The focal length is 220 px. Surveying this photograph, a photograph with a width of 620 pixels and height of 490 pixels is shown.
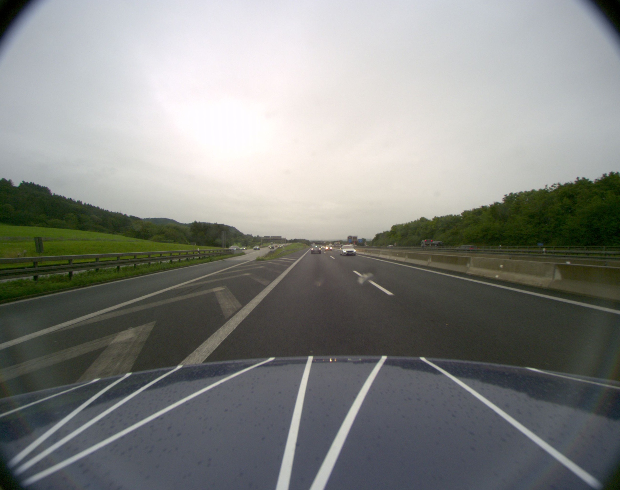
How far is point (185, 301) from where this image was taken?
6.88 metres

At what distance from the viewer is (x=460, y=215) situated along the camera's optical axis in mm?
77941

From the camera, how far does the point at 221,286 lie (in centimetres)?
920

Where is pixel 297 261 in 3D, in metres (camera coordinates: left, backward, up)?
(1.39, -21.69, -1.41)

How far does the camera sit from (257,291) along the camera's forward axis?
8089 mm

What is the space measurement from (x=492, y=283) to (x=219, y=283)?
37.4ft

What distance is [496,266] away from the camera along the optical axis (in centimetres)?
866

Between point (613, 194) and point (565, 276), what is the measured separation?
171 ft

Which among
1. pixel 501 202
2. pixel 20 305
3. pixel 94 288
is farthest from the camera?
pixel 501 202

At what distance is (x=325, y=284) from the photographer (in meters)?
9.21

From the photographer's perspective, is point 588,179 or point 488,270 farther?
point 588,179

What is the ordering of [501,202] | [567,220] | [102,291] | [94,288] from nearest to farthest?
[102,291] → [94,288] → [567,220] → [501,202]

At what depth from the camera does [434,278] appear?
10.1 metres

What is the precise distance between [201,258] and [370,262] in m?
19.1

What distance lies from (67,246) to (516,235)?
3045 inches

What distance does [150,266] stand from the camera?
49.1ft

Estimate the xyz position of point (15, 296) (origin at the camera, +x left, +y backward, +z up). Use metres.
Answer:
(9.87, -7.27, -1.64)

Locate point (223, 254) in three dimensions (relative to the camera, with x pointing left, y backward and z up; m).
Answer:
(11.86, -29.32, -0.96)

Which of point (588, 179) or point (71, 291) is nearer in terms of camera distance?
point (71, 291)

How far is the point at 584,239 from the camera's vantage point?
3500cm

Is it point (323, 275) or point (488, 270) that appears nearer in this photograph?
point (488, 270)

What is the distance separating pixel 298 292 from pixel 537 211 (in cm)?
6140

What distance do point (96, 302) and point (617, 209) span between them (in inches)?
2261
